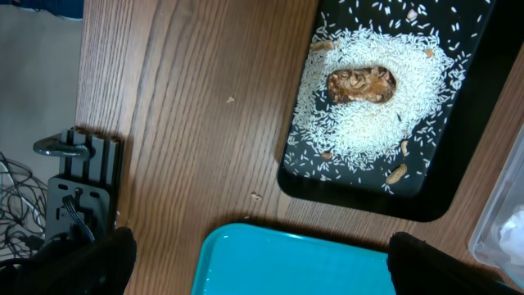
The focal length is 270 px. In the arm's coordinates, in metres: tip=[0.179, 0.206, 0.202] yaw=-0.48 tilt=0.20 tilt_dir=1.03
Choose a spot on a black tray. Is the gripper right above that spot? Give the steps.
Black tray: at (421, 204)
Spot straight below the gripper: (260, 130)
Offset right in the picture ≈ 0.187 m
Offset up in the picture ≈ -0.082 m
Picture right, in the arm's axes = (cos(yaw), sin(yaw)) = (cos(-0.48), sin(-0.48)) = (0.887, -0.462)
Picture up, in the arm's axes = (-sin(yaw), cos(yaw)) = (0.462, 0.887)
Move = offset right × picture right + offset up × picture up = 0.187 × (0.887, -0.462) + (-0.082) × (0.462, 0.887) = (0.128, -0.159) m
New position = tip + move = (0.179, 0.206) + (0.128, -0.159) = (0.307, 0.047) m
Distance to move = √(0.128² + (-0.159)²) = 0.204 m
Lined up (within 0.02 m)? 0.204 ≥ 0.02, so no
